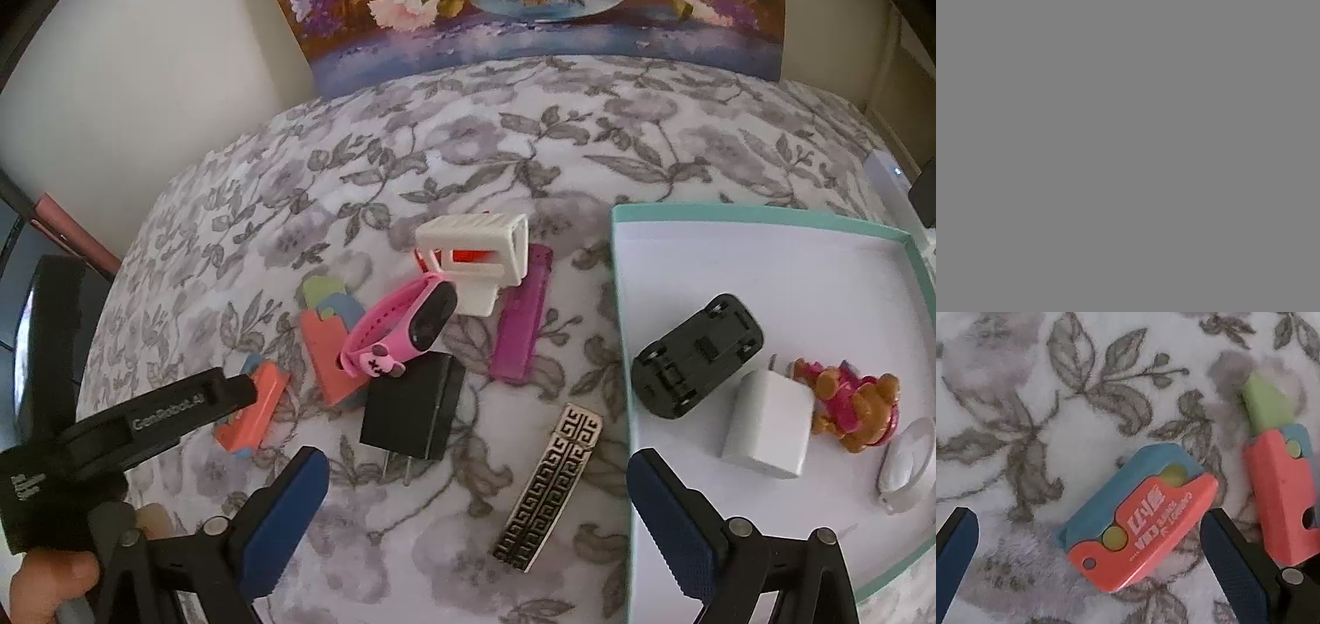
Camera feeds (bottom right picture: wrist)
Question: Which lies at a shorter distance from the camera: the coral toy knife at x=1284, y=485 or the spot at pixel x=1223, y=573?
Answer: the spot at pixel x=1223, y=573

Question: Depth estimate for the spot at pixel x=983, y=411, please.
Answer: 149 mm

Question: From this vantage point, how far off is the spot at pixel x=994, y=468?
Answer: 146 mm

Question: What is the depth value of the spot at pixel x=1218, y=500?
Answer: 158 mm

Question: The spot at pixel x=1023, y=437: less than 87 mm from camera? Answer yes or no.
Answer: no

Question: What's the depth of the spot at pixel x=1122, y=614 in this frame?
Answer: 145 mm

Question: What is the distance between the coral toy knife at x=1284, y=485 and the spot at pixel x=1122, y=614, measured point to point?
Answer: 100 mm

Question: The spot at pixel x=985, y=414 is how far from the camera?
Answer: 148 mm

